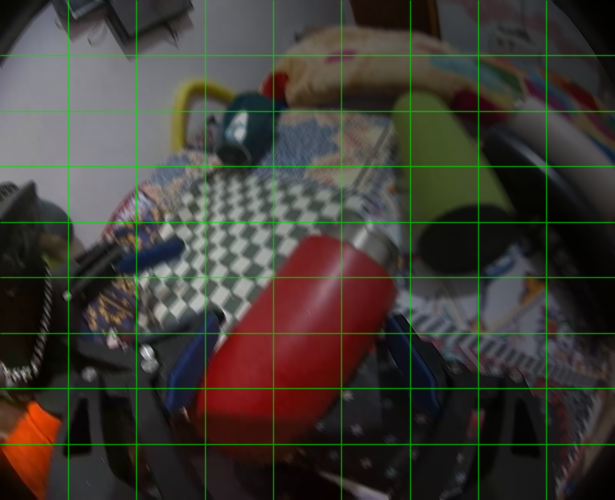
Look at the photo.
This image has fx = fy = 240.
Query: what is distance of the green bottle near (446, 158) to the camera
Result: 11.1cm.
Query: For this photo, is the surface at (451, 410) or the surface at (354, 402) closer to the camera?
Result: The surface at (451, 410).
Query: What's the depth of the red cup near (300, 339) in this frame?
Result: 9.3cm.
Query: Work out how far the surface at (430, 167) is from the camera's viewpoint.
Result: 11.8cm.
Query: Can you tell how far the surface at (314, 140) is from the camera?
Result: 25.8cm.
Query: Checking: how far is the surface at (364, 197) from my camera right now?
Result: 19.0cm.
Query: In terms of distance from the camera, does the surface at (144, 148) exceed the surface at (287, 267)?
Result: Yes.
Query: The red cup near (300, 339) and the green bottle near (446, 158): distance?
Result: 12.5cm.
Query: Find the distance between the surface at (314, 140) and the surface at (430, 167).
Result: 17.4cm.
